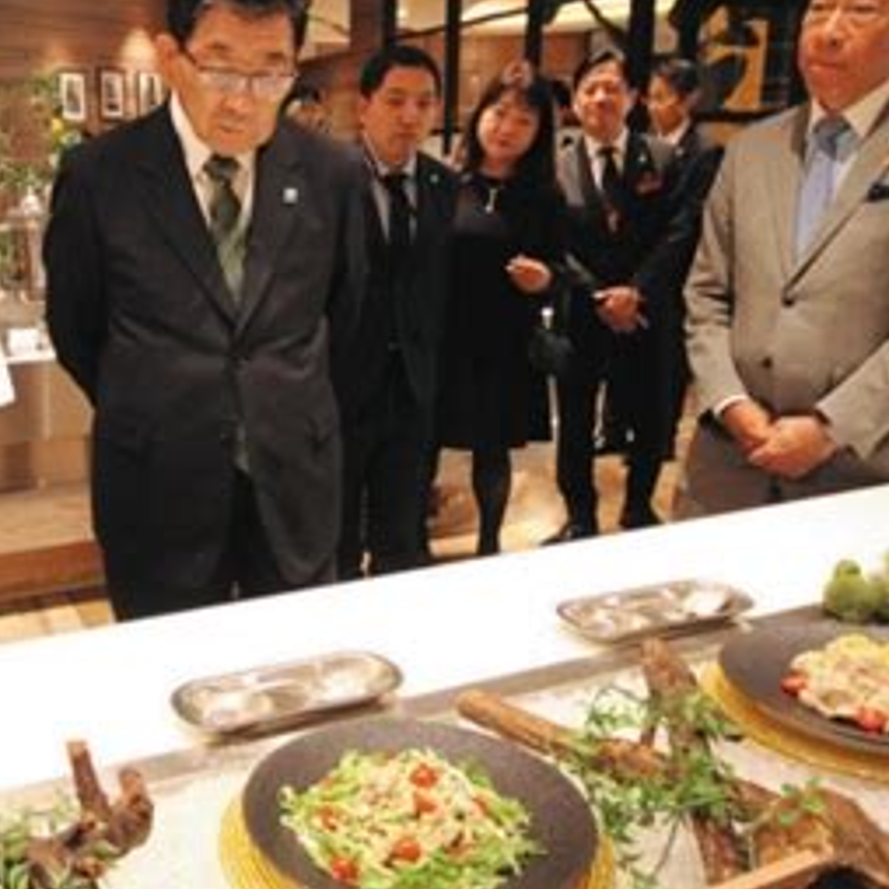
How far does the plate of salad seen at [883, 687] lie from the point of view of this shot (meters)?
~1.091 meters.
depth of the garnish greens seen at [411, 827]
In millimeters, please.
~901 millimeters.
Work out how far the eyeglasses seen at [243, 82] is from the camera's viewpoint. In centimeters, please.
~155.4 centimeters.
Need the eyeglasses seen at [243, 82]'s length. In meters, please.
~0.130 meters.
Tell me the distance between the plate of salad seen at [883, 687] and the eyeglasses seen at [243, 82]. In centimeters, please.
~98.7 centimeters.
